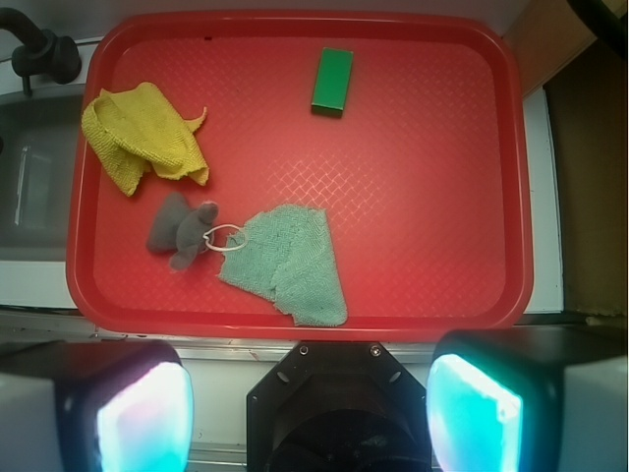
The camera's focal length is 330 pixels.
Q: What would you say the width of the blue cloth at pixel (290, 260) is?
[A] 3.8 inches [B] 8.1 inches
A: A
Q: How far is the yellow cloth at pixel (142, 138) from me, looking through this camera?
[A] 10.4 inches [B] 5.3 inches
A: A
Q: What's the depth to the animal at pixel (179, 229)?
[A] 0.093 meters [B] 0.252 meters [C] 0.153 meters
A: B
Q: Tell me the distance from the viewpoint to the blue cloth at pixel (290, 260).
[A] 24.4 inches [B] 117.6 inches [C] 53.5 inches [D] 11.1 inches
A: D
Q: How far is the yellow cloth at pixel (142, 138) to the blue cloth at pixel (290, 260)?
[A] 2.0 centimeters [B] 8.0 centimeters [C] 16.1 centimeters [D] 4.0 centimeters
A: C
